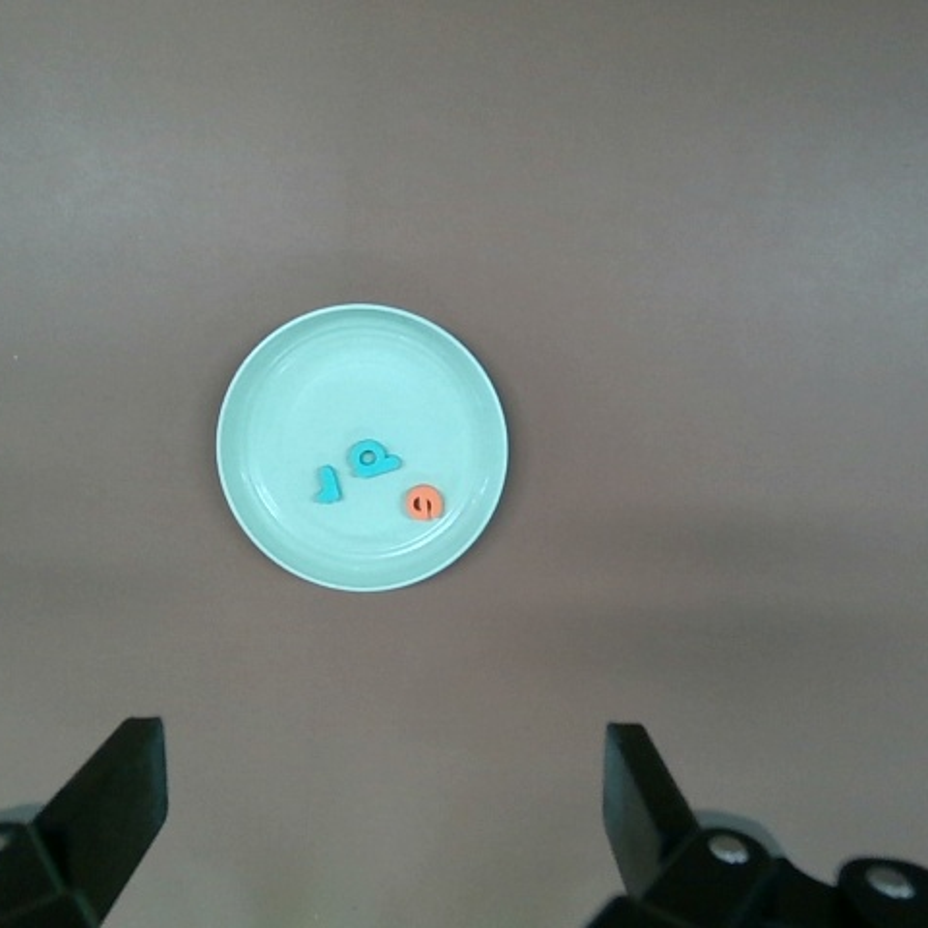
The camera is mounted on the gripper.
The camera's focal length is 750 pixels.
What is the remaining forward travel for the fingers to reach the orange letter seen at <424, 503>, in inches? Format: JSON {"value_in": 14.6}
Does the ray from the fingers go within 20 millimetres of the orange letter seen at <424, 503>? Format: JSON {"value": true}
